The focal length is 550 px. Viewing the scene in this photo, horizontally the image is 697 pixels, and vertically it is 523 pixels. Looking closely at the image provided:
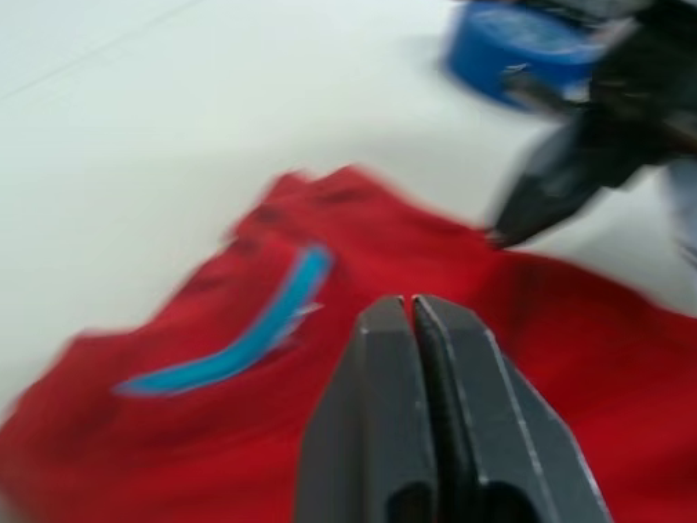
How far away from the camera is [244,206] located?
0.24 m

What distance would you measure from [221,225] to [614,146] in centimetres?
16.5

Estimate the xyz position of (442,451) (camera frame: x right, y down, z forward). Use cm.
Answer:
(1.1, 2.2, 6.2)

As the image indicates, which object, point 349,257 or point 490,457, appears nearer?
point 490,457

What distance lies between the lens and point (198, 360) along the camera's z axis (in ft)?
0.56

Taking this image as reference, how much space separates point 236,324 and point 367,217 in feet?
0.29

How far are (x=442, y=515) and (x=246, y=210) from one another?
0.19 metres

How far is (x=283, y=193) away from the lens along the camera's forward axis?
25.0 cm

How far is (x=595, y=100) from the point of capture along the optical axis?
214 mm

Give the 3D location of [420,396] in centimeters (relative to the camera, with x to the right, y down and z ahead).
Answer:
(0.9, 1.6, 6.4)

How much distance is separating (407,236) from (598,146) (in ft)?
0.28

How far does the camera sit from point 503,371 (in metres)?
0.07

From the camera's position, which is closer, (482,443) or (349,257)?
(482,443)

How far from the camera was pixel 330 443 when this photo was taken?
0.07m

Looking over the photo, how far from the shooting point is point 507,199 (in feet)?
0.75

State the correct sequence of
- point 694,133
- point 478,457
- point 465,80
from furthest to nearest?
point 465,80, point 694,133, point 478,457

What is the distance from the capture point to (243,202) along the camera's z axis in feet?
0.79

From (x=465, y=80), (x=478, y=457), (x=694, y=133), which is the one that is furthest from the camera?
(x=465, y=80)

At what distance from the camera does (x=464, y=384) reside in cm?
6.6

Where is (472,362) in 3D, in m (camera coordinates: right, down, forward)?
(0.016, 0.013, 0.069)

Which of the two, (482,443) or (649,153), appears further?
(649,153)

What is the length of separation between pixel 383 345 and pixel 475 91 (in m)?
0.37

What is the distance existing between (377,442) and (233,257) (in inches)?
6.26
